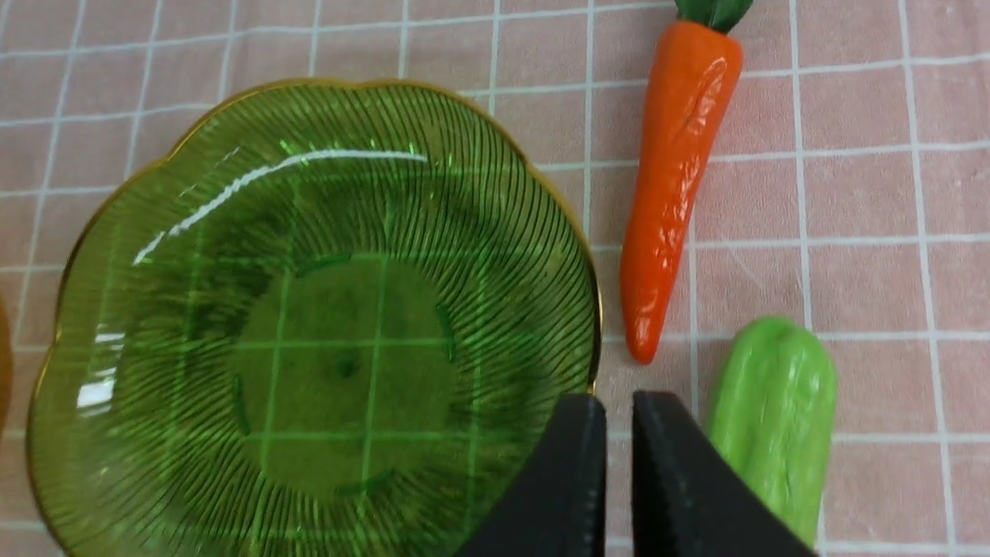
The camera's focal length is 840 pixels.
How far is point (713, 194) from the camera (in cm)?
34.1
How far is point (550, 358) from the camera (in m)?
0.311
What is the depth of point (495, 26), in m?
0.374
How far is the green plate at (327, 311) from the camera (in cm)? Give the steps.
True span ≈ 21.1 cm
Edge pixels: (58, 319), (599, 319)
Span in the image = 599 − 58 = 541 px
Depth = focal length × true span / span in the image = 840 × 21.1 / 541 = 32.8 cm
